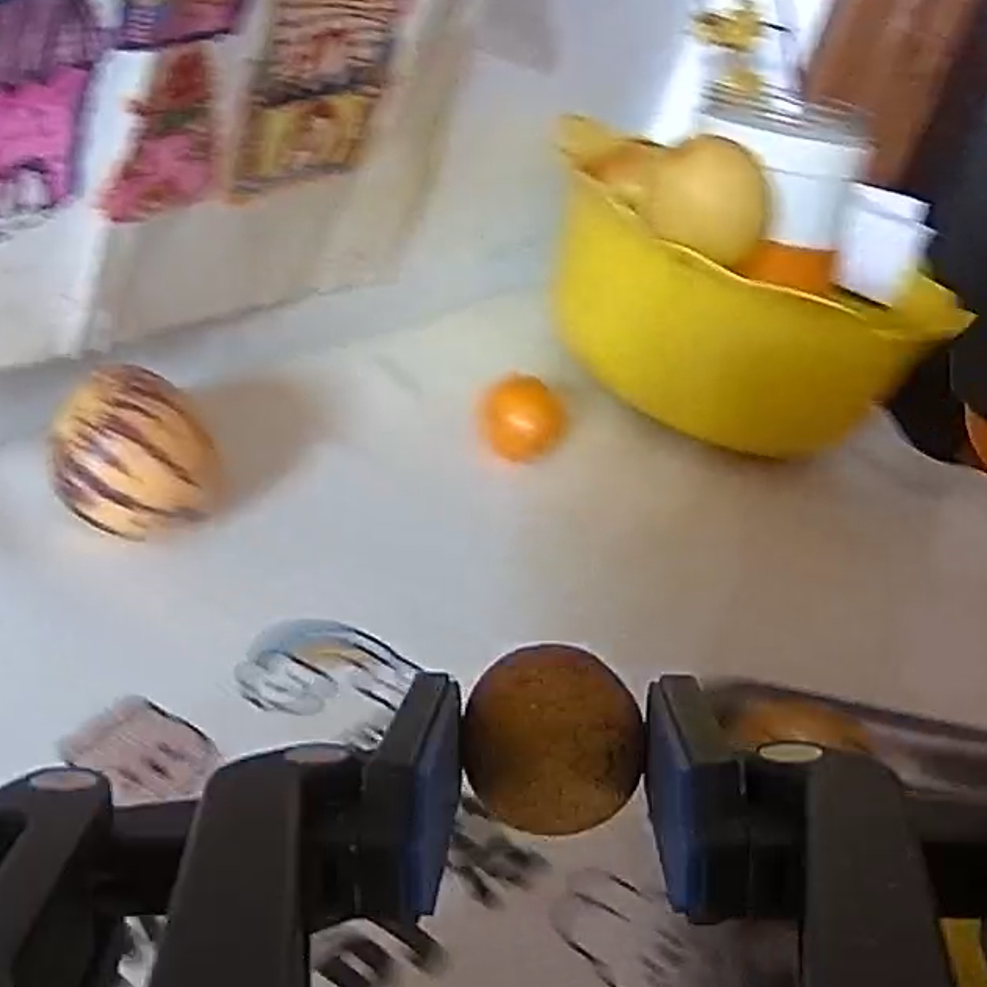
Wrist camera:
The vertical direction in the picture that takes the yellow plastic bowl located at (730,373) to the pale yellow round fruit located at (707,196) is up.
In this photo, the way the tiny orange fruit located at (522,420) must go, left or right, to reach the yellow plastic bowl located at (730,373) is right.
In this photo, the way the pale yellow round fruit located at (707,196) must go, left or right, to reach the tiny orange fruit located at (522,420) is left.
